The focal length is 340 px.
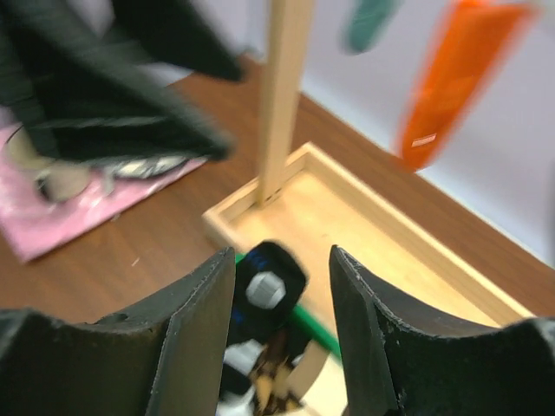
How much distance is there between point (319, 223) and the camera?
22.68 inches

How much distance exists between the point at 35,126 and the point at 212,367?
0.11 m

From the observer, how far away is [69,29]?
11.1 cm

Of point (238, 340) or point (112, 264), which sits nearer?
point (238, 340)

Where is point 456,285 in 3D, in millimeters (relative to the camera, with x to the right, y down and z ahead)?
(271, 114, 534)

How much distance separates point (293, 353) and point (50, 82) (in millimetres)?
372

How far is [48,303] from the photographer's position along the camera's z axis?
443 mm

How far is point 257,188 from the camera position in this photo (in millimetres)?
534

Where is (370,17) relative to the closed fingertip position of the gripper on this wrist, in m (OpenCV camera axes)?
(0.044, -0.115, 0.019)

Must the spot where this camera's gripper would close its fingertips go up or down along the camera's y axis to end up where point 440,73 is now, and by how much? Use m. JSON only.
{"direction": "up", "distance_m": 0.061}

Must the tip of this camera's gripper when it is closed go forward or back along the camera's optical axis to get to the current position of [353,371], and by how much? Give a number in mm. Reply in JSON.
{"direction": "back", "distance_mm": 50}

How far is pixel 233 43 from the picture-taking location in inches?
32.89

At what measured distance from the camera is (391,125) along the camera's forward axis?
0.71 m

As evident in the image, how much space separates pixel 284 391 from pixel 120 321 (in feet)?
1.23

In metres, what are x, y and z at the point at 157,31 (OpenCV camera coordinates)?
(-0.069, -0.099, 0.184)

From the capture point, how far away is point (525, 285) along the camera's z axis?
0.57 meters

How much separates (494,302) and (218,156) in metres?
0.50

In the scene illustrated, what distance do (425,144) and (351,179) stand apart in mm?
456

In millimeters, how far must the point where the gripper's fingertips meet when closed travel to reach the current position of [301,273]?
283

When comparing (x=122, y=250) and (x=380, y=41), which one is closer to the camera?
(x=122, y=250)

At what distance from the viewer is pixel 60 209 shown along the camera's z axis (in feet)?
1.66

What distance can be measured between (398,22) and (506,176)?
0.33 metres

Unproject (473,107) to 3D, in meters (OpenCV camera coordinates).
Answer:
(0.325, -0.181, 0.579)

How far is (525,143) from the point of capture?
21.80 inches

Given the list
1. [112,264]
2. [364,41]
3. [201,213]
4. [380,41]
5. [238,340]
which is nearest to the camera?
[364,41]

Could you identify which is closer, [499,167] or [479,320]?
[479,320]

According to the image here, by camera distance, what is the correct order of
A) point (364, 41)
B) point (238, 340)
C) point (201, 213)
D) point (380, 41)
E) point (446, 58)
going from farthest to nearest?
point (380, 41) → point (201, 213) → point (238, 340) → point (364, 41) → point (446, 58)
